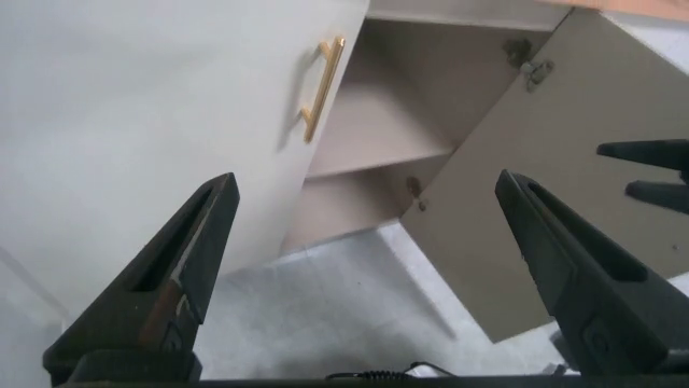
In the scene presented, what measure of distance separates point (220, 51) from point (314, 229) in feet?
1.91

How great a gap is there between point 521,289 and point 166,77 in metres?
0.76

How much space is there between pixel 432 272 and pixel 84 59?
98.2 centimetres

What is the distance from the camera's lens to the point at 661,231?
0.53m

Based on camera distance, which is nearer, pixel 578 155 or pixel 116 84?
pixel 116 84

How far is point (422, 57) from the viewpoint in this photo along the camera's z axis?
80.0cm

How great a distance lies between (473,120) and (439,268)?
0.40 metres

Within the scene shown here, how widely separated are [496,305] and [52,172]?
0.85m

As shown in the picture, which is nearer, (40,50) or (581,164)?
(40,50)

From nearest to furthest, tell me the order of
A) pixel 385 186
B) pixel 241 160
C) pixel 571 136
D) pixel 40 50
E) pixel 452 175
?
pixel 40 50 → pixel 241 160 → pixel 571 136 → pixel 452 175 → pixel 385 186

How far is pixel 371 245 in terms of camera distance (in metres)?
1.04

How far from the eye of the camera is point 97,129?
1.054ft

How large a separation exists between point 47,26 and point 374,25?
788 mm

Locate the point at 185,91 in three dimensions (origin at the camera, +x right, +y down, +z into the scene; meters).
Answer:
(-0.151, -0.101, 0.332)

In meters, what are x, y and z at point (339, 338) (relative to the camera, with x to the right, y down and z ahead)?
(-0.013, 0.348, 0.870)

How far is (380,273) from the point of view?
39.56 inches

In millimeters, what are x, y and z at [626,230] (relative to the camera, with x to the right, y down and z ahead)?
(457, 52, 568)

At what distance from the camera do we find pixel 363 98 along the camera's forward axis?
2.544 ft

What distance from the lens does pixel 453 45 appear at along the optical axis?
72.2cm

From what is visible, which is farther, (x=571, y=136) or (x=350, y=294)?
(x=350, y=294)

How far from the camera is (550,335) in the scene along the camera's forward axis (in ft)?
3.62

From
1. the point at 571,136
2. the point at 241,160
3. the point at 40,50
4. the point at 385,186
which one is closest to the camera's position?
the point at 40,50

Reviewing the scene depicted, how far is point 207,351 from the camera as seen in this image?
756 millimetres
